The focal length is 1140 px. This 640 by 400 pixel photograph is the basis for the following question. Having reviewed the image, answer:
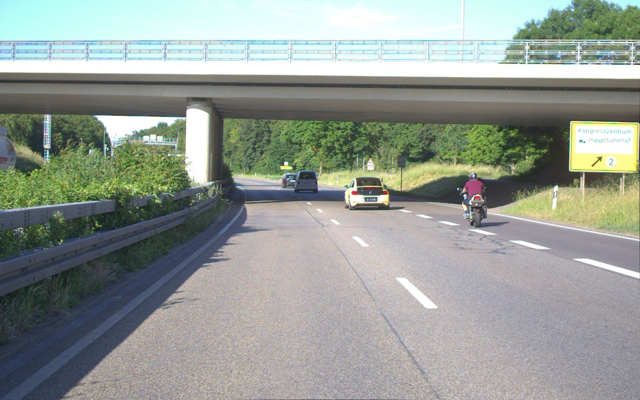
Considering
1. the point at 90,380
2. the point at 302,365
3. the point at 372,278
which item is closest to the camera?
the point at 90,380

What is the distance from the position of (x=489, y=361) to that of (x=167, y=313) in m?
4.38

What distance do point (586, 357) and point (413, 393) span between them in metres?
2.18

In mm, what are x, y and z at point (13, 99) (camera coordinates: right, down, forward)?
(-19669, -6177, 73709)

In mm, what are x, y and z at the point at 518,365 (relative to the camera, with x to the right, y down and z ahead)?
(1618, 1358, 9215)

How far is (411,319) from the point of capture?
12330 mm

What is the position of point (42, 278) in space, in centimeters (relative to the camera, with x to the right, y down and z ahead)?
(-274, 81, 1139)

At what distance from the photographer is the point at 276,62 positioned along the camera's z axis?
173 ft

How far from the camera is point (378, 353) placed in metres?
9.85

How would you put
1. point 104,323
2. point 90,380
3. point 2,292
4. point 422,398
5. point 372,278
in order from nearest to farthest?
point 422,398, point 90,380, point 2,292, point 104,323, point 372,278

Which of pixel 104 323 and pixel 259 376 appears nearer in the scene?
pixel 259 376

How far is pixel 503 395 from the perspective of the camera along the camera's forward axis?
7960 mm

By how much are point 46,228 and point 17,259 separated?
307 cm

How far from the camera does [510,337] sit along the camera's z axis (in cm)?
1076

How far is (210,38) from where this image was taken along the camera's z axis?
178 feet

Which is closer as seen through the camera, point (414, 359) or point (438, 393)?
point (438, 393)

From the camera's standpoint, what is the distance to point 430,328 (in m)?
11.4

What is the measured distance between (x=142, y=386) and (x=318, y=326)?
3467 mm

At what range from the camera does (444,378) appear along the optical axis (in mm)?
8615

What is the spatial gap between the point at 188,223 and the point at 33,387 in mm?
18905

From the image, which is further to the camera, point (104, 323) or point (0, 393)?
point (104, 323)

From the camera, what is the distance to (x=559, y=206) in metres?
41.7

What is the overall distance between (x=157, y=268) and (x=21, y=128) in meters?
32.1
